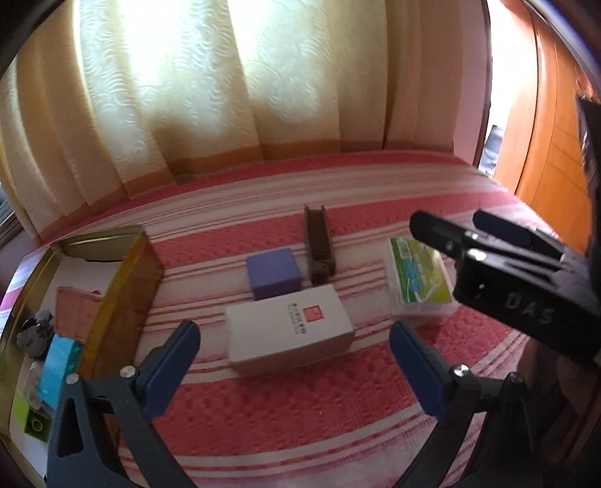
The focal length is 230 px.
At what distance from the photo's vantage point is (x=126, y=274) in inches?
5.76

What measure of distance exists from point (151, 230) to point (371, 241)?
0.905 feet

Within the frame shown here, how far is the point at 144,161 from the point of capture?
0.967 ft

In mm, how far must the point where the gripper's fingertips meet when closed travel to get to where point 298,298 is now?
22

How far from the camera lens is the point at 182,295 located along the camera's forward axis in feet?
0.616

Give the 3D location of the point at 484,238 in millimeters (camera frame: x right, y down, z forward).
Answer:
(85, -8, 76)

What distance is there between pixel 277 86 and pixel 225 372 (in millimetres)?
390

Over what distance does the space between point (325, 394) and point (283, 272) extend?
0.315ft

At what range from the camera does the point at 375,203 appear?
0.282m

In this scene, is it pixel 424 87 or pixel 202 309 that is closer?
pixel 202 309

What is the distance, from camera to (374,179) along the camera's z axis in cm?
33.4

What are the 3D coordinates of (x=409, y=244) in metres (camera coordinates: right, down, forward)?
(0.102, -0.010, 0.184)

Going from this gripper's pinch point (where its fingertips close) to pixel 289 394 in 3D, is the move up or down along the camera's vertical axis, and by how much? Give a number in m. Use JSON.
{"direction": "down", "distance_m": 0.053}

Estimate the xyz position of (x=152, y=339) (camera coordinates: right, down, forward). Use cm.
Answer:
(-11.6, 6.8, 15.4)

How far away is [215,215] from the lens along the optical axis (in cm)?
27.7

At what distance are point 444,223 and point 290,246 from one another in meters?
0.150

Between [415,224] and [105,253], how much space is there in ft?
1.006

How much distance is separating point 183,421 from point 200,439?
0.057 feet

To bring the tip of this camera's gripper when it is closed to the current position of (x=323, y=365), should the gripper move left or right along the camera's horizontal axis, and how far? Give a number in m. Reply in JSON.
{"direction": "right", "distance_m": 0.020}

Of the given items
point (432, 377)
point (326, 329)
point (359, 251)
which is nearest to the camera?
point (432, 377)

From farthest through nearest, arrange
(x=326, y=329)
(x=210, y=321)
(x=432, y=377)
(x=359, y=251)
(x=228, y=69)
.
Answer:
(x=228, y=69) > (x=359, y=251) > (x=210, y=321) > (x=326, y=329) > (x=432, y=377)

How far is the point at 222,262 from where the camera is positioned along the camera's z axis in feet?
0.707

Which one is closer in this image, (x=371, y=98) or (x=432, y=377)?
(x=432, y=377)

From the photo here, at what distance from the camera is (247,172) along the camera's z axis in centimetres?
36.5

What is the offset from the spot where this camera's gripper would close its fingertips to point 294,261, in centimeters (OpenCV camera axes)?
(0.1, -3.1, 5.5)

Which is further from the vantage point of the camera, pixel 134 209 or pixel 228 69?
pixel 134 209

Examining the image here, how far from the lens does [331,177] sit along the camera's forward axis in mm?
338
